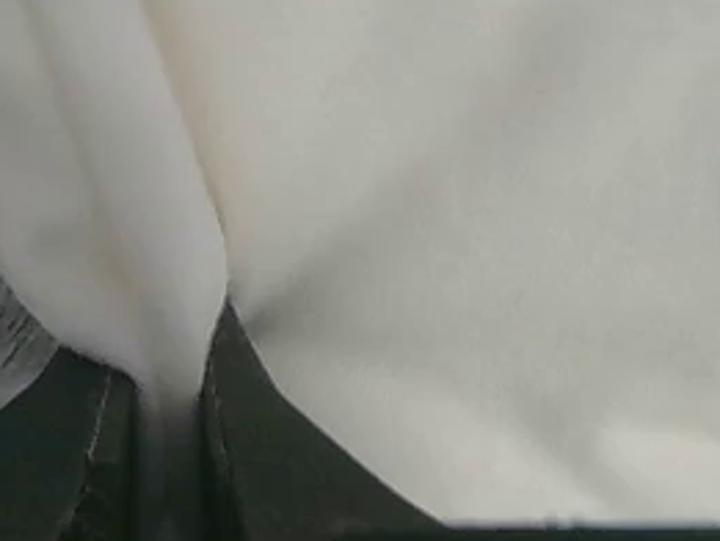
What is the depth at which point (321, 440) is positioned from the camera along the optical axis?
9.7cm

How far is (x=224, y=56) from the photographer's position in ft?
0.436

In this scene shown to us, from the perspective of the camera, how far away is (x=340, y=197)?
5.92 inches

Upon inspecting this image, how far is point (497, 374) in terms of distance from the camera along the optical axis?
167mm

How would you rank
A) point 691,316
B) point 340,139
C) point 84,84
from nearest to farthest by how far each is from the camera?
1. point 84,84
2. point 340,139
3. point 691,316

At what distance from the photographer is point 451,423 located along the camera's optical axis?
0.549 ft

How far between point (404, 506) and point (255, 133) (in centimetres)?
6.7

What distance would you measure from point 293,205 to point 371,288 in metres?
0.020

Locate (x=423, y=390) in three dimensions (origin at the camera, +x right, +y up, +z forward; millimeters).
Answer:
(9, -18, 166)

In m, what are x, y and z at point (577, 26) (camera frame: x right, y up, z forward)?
(0.030, 0.034, 0.155)

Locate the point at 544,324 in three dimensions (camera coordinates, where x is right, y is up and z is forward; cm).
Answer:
(2.6, -0.8, 16.7)

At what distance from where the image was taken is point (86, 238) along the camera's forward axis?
5.11 inches

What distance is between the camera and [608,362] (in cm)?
17.1

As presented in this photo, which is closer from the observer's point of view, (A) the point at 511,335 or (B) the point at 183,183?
(B) the point at 183,183

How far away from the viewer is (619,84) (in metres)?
0.162

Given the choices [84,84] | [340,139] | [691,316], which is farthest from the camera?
[691,316]

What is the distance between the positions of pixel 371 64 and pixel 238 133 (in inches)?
0.80

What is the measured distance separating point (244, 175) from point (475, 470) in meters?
0.059

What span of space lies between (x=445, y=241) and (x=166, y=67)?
0.051 metres

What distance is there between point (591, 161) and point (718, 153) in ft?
0.069

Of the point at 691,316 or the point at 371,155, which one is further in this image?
the point at 691,316

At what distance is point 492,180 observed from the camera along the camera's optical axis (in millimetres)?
161

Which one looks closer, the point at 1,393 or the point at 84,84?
the point at 84,84
